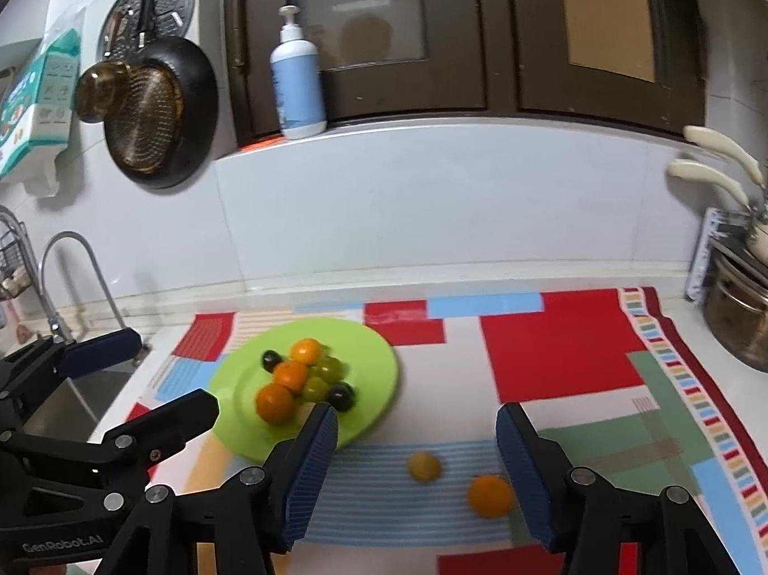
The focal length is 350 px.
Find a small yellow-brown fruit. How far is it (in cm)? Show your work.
Position in the image: (424, 467)
Opposite edges: (406, 467), (442, 467)
Span in pixels = 442 - 406 = 36 px
Actual span: about 2.8 cm
Distance from the camera = focal length * actual span / span in pixels = 350 * 2.8 / 36 = 27.2 cm
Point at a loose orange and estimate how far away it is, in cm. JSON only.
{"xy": [490, 497], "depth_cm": 22.0}
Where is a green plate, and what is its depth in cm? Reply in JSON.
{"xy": [373, 357], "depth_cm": 37.6}
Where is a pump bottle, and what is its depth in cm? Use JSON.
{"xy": [297, 83], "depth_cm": 32.7}
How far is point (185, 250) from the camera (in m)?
0.44
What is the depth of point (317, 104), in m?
0.36
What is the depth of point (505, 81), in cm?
37.2
